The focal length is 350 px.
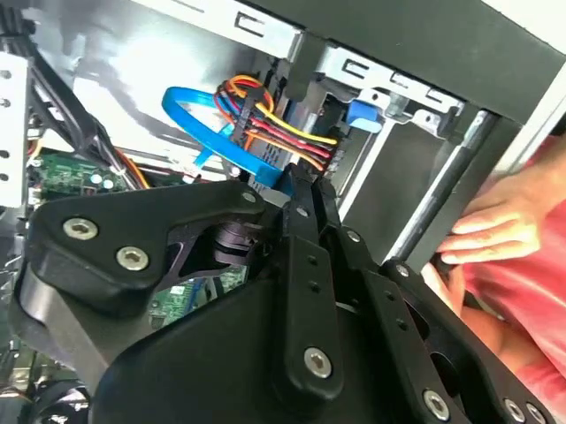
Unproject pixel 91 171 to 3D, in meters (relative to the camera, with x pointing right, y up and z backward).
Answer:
(-0.158, 0.032, -0.291)

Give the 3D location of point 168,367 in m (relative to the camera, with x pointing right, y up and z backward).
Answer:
(-0.019, -0.026, -0.057)

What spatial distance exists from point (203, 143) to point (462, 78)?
0.396 feet

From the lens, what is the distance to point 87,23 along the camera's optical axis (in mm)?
250

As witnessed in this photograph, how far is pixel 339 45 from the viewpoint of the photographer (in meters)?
0.139

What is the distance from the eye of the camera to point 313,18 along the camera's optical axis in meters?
0.128

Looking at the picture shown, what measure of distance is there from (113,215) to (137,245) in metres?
0.010

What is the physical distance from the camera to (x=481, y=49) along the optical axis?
153 mm

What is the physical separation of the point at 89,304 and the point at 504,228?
1.452 ft

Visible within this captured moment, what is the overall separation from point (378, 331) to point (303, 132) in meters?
0.112

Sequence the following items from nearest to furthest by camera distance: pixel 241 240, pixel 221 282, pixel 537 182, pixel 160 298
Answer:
pixel 241 240 → pixel 221 282 → pixel 160 298 → pixel 537 182

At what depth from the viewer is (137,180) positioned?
0.247 m

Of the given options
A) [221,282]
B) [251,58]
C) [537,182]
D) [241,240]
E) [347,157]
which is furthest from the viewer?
[537,182]

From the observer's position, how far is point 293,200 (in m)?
0.123

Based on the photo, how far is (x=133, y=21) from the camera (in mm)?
257

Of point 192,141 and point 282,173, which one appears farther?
point 192,141

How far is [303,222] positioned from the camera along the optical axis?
0.372 feet

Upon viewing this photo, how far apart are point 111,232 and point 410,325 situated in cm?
7.2

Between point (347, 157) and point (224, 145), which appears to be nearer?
point (224, 145)

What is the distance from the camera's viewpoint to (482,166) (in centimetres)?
19.0

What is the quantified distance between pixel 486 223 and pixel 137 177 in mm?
376

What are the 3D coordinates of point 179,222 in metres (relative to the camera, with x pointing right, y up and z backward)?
(-0.025, -0.003, -0.087)
